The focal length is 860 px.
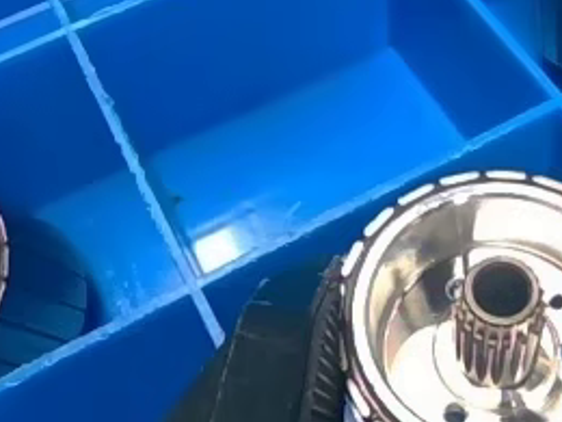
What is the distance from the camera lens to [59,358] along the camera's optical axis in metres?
0.109

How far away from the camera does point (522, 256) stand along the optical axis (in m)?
0.094

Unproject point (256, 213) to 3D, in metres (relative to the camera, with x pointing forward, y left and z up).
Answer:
(0.156, 0.004, 0.000)

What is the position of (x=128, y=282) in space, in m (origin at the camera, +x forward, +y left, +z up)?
(0.152, 0.026, -0.012)

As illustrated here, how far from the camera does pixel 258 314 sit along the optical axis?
85 mm

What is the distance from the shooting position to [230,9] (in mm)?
144

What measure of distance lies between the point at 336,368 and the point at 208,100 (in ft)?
0.273

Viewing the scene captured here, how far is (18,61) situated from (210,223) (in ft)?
0.141

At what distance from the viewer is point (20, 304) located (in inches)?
5.08

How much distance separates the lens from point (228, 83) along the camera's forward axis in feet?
0.516

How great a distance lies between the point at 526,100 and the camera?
127 mm

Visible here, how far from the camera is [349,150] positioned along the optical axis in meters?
0.160

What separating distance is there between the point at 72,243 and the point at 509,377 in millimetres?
93

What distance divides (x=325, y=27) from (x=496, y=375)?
88mm

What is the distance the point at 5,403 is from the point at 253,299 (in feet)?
0.132

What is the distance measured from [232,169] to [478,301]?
82mm

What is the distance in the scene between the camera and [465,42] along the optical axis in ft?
0.452

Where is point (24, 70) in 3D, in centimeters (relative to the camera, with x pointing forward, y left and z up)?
(13.5, 3.9, 2.2)
